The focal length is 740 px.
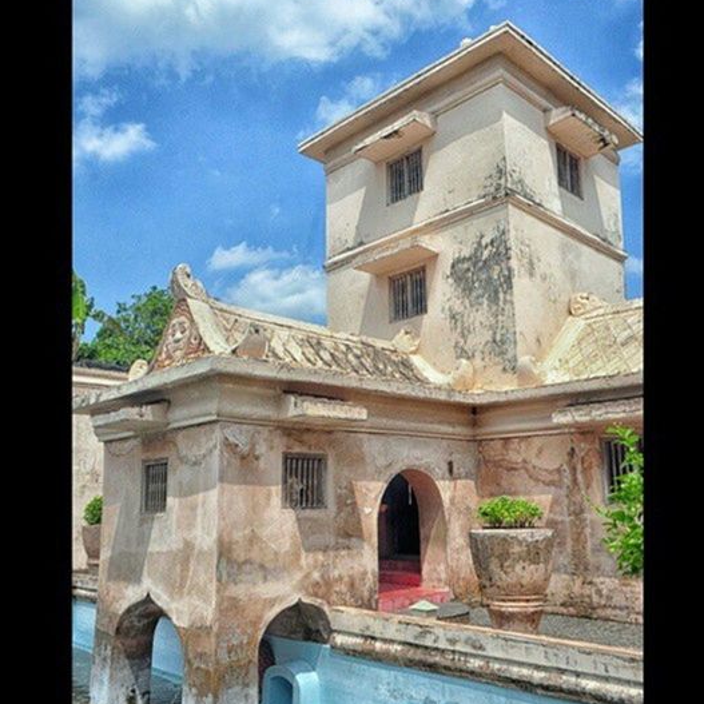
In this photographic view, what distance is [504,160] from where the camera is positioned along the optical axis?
13.5m

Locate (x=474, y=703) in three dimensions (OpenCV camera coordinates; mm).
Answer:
(1321, 3776, 7835)

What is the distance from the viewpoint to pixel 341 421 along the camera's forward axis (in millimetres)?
9741

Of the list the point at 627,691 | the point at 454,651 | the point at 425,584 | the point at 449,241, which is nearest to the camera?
the point at 627,691

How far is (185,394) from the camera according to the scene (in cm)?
938

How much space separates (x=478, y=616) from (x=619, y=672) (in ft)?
14.1

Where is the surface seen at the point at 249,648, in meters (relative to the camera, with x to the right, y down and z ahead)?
(-1.22, 3.51, 8.66)

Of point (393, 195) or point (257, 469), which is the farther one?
point (393, 195)

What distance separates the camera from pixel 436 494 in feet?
38.6

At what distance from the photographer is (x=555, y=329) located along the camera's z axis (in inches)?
537

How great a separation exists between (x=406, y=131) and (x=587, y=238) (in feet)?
14.2

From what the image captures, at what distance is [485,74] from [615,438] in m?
7.39

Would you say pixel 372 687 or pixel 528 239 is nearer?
pixel 372 687

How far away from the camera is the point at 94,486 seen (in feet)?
61.0

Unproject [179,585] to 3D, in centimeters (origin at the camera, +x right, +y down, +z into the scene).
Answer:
(-213, 289, 904)

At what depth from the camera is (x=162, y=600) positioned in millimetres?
9368

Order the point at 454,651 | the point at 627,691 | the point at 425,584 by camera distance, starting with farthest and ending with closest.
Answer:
the point at 425,584
the point at 454,651
the point at 627,691

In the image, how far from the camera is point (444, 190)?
14.5m

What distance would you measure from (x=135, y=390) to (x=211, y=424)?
1.49m

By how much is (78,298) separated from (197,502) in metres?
12.2

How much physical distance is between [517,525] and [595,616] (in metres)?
2.73

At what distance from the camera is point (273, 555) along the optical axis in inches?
356
